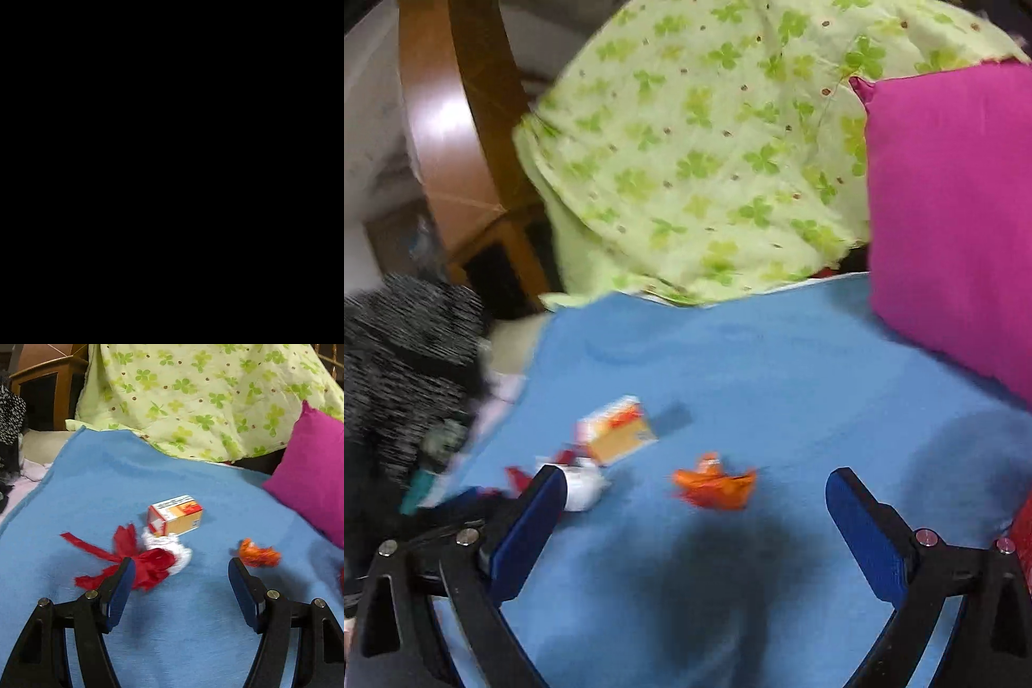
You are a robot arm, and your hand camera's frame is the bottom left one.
Question: What distance is the blue blanket at (113, 480) from the camera at?
Answer: about 413 millimetres

Question: How much distance separates the camera from the small carton at (177, 515)?
Answer: about 271 millimetres

Question: Measure longest side of the small carton at (177, 515).
Answer: about 99 millimetres

Question: how wide is the small carton at (177, 515), more than 100 millimetres? Return a boolean.
Answer: false

Question: In this image, which is closer: the orange wrapper at (258, 555) or the white wad at (173, 548)?
Answer: the white wad

